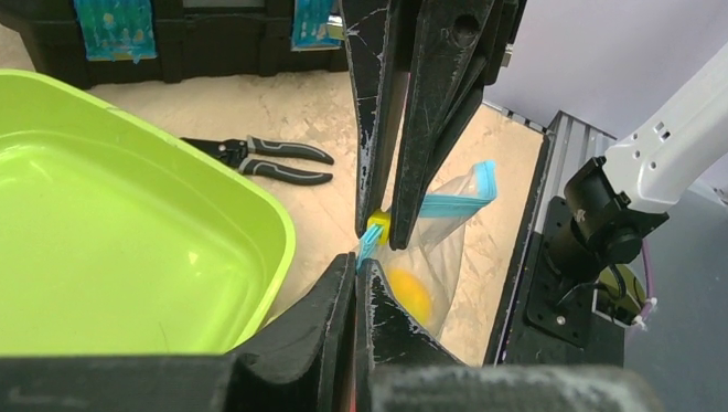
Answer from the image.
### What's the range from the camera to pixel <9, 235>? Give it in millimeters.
436 millimeters

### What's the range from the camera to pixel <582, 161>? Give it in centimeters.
68.7 centimeters

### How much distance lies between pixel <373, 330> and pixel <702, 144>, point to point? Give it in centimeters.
39.5 centimeters

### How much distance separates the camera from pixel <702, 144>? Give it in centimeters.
36.7 centimeters

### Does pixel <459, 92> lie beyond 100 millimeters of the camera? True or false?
True

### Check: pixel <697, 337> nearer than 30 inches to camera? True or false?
True

